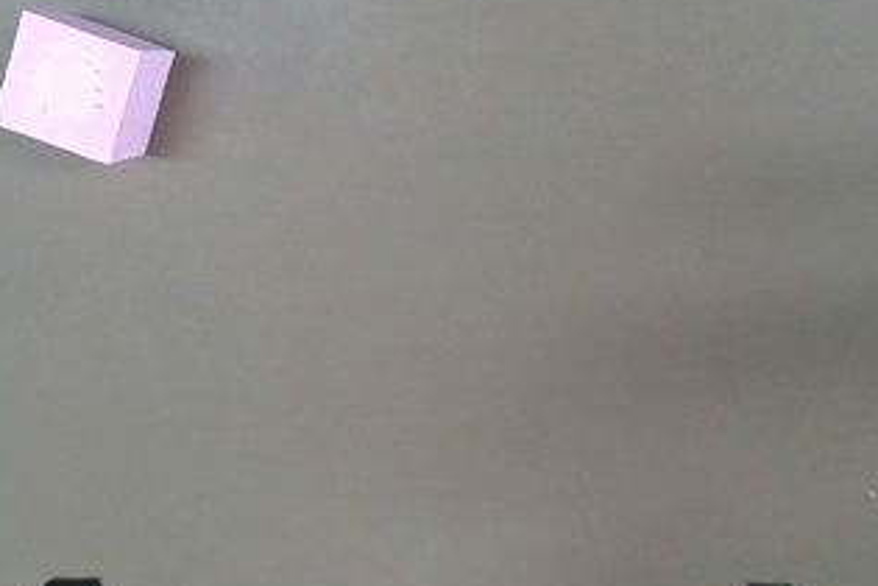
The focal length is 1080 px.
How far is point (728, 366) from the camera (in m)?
0.618
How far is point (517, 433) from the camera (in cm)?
62.7
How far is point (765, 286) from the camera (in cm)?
61.0
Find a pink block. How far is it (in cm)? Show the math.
Position in the image: (82, 87)
Edges: (8, 63), (154, 111)
Size in pixels = √((154 - 8)² + (111 - 63)²) = 154 px
True size ≈ 7.4 cm
Distance from the camera = focal length × true size / size in pixels = 1080 × 7.4 / 154 = 51.9 cm
